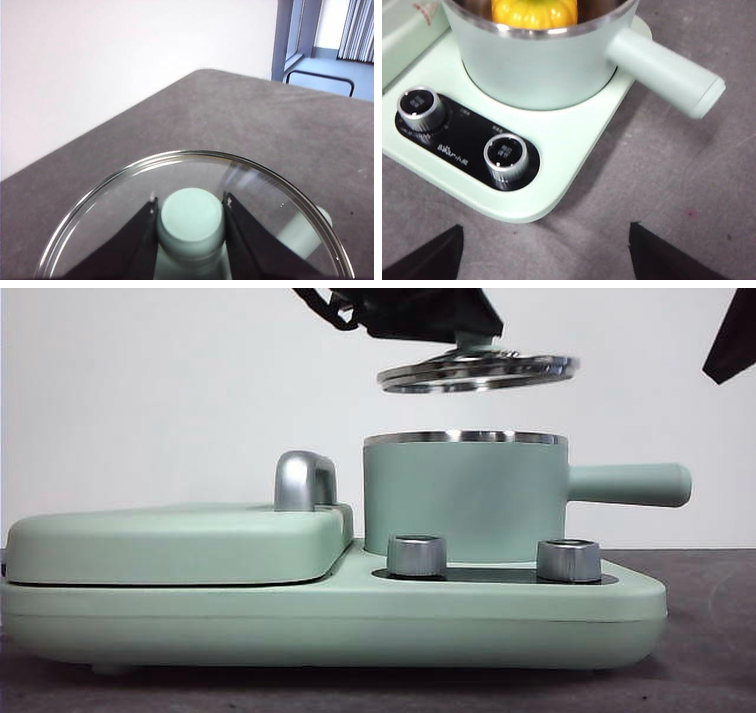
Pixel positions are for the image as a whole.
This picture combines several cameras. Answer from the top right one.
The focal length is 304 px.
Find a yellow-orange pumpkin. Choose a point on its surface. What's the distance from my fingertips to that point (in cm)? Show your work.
Where the fingertips would meet: at (547, 233), depth ≈ 12.3 cm
Yellow-orange pumpkin: at (535, 12), depth ≈ 25.6 cm
Forward = object depth - fingertip depth = 25.6 - 12.3 = 13.3 cm
Right of the fingertips ≈ -1.0 cm
Down from the fingertips ≈ -15.4 cm
Straight-line distance = sqrt(forward^2 + right^2 + down^2) = sqrt(13.3^2 + (-1.0)^2 + (-15.4)^2) = 20.4 cm
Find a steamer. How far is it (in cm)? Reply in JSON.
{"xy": [547, 67], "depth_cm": 22.2}
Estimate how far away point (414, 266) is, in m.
0.088
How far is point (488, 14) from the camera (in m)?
0.285
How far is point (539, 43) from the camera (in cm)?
20.1
